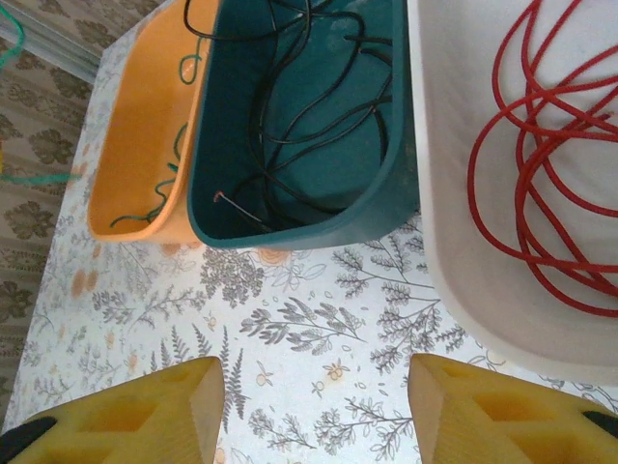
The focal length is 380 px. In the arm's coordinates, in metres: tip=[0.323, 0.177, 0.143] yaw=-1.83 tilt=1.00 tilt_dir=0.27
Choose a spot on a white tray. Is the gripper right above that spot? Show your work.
White tray: at (463, 280)
Spot straight below the gripper: (472, 375)
Gap right in the picture: about 0.016 m, ignoring height (the point only appears left of the landing spot because of the viewpoint)
Gap up in the picture: about 0.037 m
Picture right, in the arm's axes = (cos(yaw), sin(yaw)) = (cos(-1.83), sin(-1.83)) = (-0.256, -0.967)
Picture up, in the arm's axes = (-sin(yaw), cos(yaw)) = (0.967, -0.256)
Move = gap right * picture right + gap up * picture up = 0.016 * (-0.256, -0.967) + 0.037 * (0.967, -0.256) = (0.032, -0.025) m
Goal = tip + move = (0.323, 0.177) + (0.032, -0.025) = (0.355, 0.152) m
Length of the move = sqrt(0.032^2 + (-0.025)^2) = 0.041 m
Lined up (within 0.02 m)? 0.041 >= 0.02, so no
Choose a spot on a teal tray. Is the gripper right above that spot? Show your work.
Teal tray: at (319, 227)
Spot straight below the gripper: (472, 375)
Gap right in the picture: about -0.042 m
Gap up in the picture: about 0.069 m
Picture right, in the arm's axes = (cos(yaw), sin(yaw)) = (cos(-1.83), sin(-1.83)) = (-0.256, -0.967)
Picture up, in the arm's axes = (-sin(yaw), cos(yaw)) = (0.967, -0.256)
Move = gap right * picture right + gap up * picture up = -0.042 * (-0.256, -0.967) + 0.069 * (0.967, -0.256) = (0.077, 0.023) m
Goal = tip + move = (0.323, 0.177) + (0.077, 0.023) = (0.400, 0.200) m
Length of the move = sqrt(0.077^2 + 0.023^2) = 0.080 m
Lined up (within 0.02 m)? 0.080 >= 0.02, so no
